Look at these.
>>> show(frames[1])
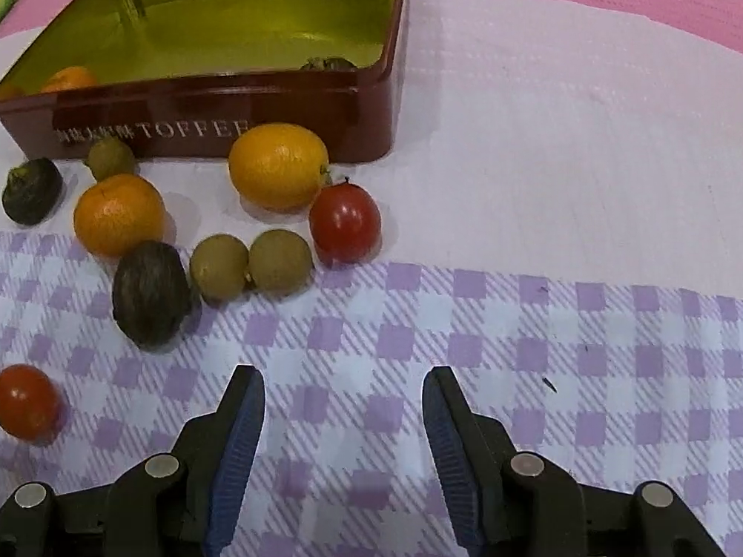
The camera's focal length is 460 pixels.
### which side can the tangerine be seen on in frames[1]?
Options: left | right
left

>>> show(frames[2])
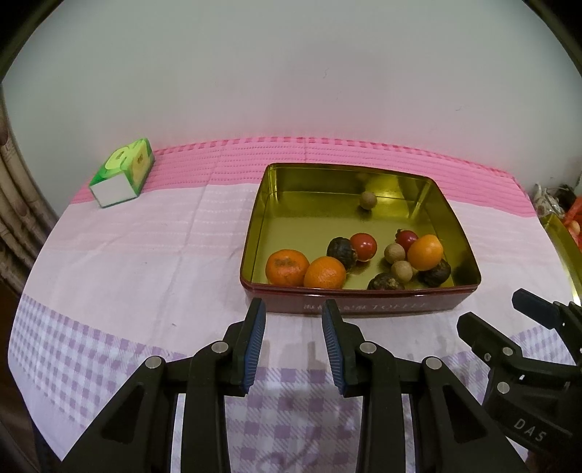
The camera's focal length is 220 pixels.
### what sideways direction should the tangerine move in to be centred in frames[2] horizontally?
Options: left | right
left

